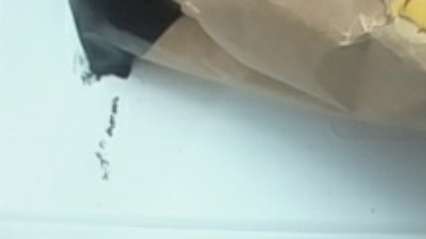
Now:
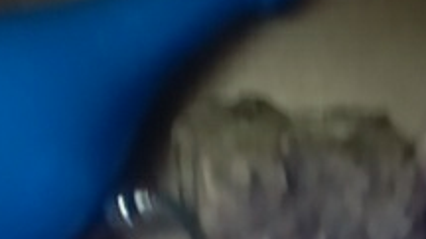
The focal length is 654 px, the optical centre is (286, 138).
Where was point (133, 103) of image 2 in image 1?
out of view
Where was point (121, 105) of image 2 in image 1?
out of view
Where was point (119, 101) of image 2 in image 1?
out of view
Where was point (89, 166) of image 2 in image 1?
out of view
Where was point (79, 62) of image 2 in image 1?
out of view
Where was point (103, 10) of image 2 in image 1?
out of view
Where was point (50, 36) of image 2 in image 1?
out of view
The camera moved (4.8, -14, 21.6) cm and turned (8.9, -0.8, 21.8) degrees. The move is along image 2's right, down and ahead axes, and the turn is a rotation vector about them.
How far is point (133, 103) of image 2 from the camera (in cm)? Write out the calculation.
In image 1: out of view, so can't triangulate
Depth ≈ 7.9 cm
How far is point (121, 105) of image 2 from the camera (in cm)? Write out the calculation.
In image 1: out of view, so can't triangulate
Depth ≈ 7.7 cm
